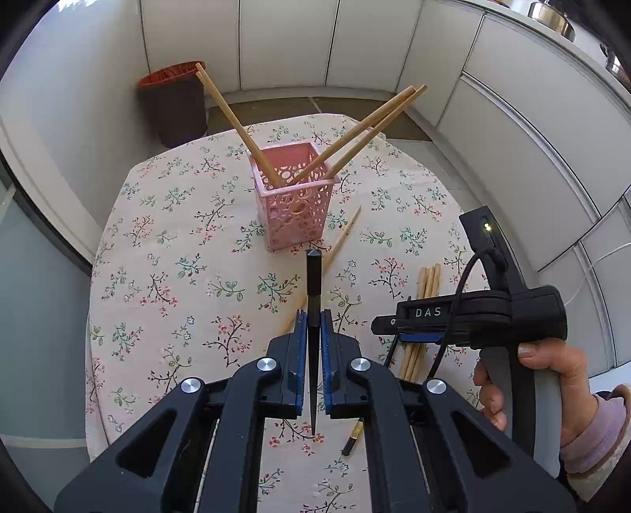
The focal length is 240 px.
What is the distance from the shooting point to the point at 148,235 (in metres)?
0.28

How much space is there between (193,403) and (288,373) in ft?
0.11

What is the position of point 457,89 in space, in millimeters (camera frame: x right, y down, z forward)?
(564, -668, 667)

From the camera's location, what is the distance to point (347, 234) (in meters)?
0.32

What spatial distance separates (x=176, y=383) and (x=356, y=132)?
30.5 cm

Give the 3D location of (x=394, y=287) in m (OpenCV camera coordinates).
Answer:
(0.096, 0.036, 0.284)

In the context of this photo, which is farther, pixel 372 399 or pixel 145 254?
pixel 145 254

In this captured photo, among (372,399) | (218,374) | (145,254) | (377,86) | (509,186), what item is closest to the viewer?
(372,399)

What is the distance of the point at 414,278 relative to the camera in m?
0.29

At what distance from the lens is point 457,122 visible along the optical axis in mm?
748

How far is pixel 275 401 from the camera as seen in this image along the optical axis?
0.214 feet

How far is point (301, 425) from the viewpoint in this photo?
19.8cm

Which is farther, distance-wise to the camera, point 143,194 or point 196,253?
point 143,194

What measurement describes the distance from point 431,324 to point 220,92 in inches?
46.04

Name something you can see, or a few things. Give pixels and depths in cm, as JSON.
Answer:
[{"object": "floral-cloth bench", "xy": [165, 252], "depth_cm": 27.2}, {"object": "pink perforated plastic basket", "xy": [294, 207], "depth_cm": 23.5}]

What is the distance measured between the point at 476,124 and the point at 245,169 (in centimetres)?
85.2

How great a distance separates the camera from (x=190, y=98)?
62.6cm

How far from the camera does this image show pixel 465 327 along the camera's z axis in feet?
0.43
